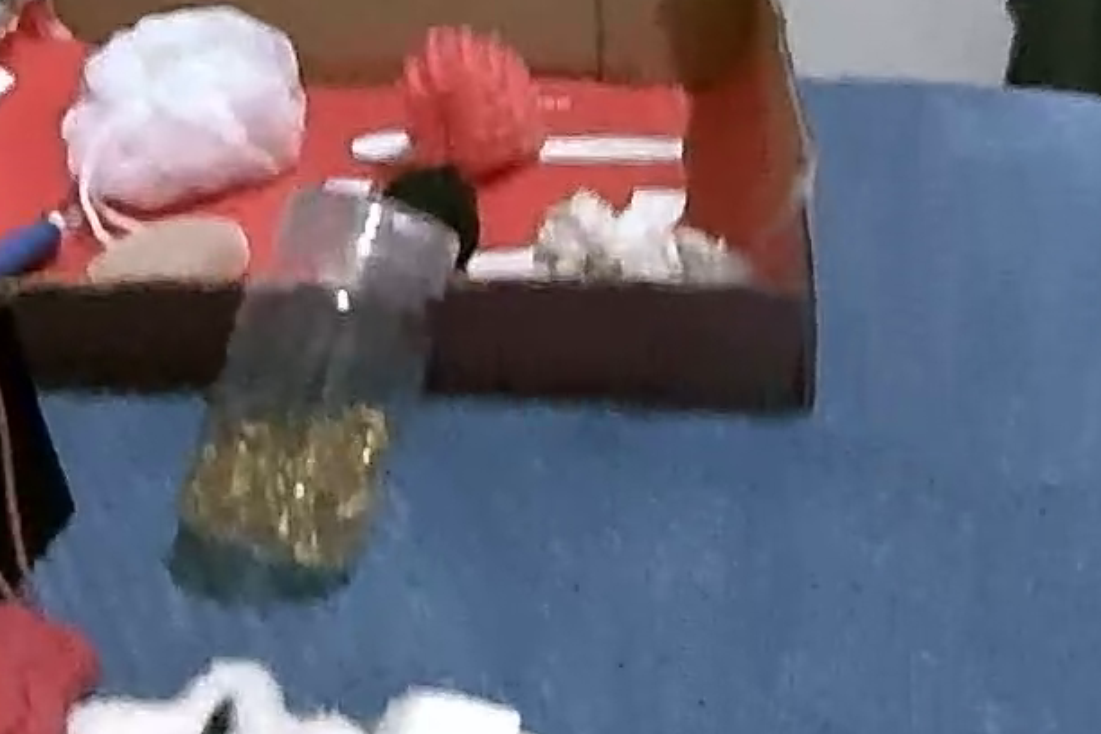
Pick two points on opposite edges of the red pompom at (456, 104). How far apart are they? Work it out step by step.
Real size ≈ 4.9 cm
Edge pixels: (405, 104), (538, 104)
Size in pixels = 538 − 405 = 133 px
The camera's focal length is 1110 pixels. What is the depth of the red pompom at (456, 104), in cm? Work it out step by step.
Depth = focal length × real size ÷ size in pixels = 1110 × 4.9 ÷ 133 = 40.9 cm
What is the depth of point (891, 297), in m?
0.324
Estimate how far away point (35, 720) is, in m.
0.188
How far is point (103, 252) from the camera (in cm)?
38.7
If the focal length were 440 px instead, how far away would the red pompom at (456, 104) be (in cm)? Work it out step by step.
Depth = focal length × real size ÷ size in pixels = 440 × 4.9 ÷ 133 = 16.2 cm
